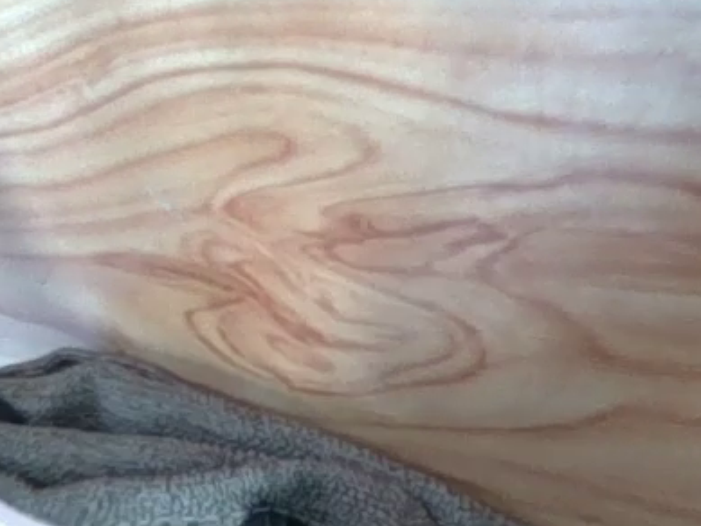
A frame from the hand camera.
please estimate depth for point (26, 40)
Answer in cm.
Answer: 14.7 centimeters.
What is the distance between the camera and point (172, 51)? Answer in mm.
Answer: 130 millimeters.
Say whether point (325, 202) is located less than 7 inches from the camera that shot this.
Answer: Yes.
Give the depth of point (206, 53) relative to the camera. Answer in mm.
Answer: 127 millimeters.
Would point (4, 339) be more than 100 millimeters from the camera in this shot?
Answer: Yes.
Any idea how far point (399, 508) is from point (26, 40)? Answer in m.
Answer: 0.074 meters.
